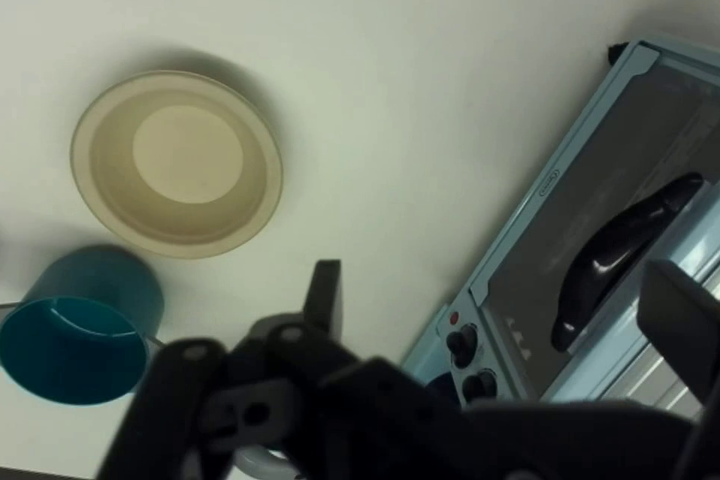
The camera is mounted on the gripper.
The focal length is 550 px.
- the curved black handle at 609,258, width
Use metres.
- 0.029 metres
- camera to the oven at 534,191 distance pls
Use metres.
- 0.474 metres
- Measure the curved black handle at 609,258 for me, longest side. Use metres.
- 0.112 metres
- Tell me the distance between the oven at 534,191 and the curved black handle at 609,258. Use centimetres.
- 15.4 centimetres
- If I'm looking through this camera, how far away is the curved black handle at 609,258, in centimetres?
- 32.7 centimetres
